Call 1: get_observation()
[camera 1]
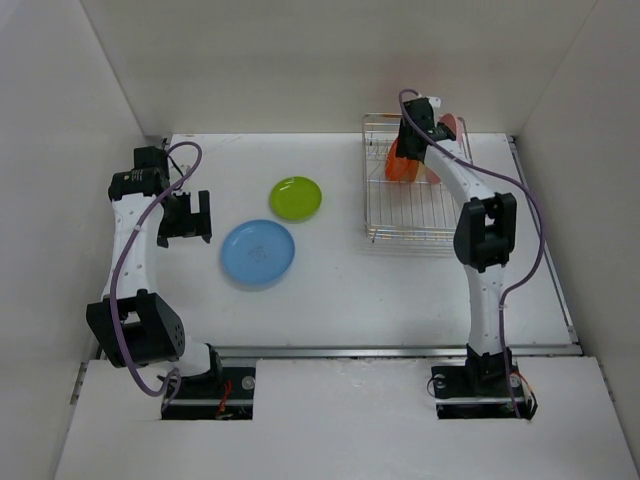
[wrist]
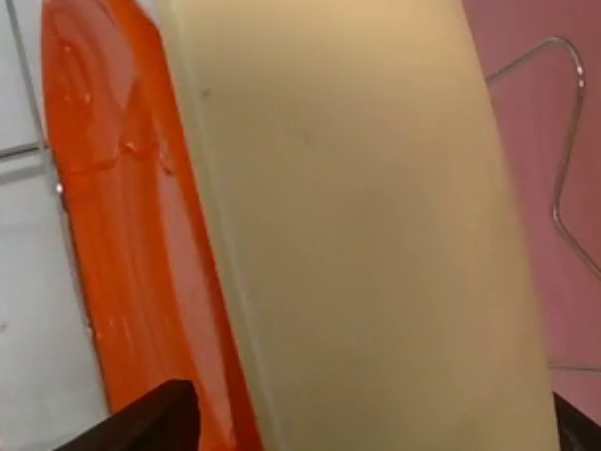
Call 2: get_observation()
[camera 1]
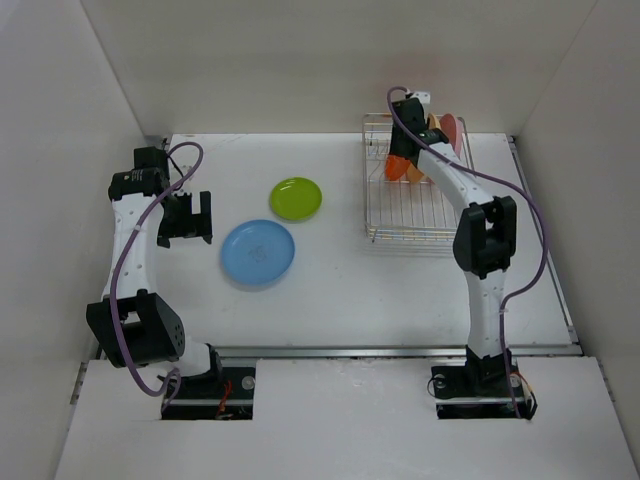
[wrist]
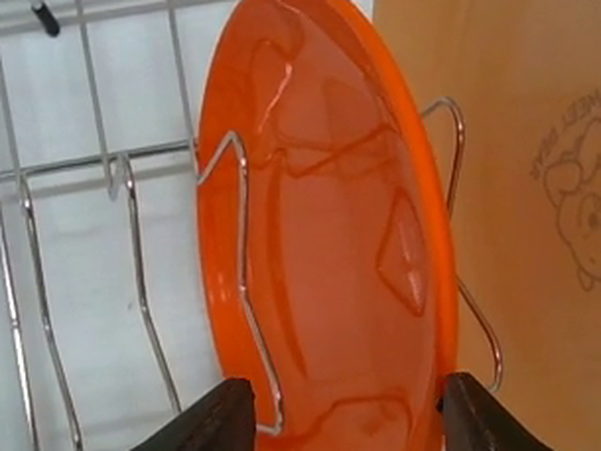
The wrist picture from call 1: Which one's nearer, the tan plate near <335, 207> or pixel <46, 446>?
the tan plate near <335, 207>

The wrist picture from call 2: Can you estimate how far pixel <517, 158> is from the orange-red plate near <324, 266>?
6.1 centimetres

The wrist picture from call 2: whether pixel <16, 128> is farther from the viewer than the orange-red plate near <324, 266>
yes

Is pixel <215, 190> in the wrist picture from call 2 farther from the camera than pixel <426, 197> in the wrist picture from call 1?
yes

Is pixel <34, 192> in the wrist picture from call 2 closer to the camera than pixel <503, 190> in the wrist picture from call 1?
no

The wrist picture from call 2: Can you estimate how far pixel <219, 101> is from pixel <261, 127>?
2.2 centimetres

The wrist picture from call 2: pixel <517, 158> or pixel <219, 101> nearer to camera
pixel <517, 158>

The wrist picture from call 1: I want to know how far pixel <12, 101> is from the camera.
26.9 centimetres

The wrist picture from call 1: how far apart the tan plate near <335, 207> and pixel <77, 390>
20.8 centimetres

